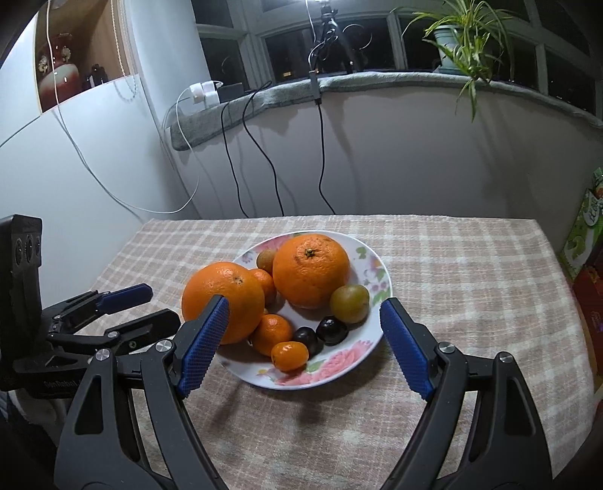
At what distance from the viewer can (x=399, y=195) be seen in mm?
472

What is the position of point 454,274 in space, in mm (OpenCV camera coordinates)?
(165, 40, 212)

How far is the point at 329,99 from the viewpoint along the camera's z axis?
15.03 inches

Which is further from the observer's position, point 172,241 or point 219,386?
point 172,241

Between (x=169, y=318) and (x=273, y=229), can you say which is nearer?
(x=169, y=318)

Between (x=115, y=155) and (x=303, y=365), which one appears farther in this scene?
(x=115, y=155)

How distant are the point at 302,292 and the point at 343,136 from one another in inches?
13.76

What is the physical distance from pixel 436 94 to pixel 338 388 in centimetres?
46.2

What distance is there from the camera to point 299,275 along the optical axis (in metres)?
0.190

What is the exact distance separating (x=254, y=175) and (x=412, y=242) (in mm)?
408

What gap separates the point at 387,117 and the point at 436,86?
0.393ft

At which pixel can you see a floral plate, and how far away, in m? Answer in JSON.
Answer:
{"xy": [377, 287], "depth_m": 0.196}

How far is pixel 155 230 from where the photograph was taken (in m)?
0.444

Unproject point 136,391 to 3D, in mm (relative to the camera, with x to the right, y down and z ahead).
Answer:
(-186, 171, 165)

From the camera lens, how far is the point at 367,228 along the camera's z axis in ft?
0.994

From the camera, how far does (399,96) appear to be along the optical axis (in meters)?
0.338

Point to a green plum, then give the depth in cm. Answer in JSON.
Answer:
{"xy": [349, 299], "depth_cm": 17.6}

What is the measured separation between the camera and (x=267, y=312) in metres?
0.208

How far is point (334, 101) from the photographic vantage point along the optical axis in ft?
1.253
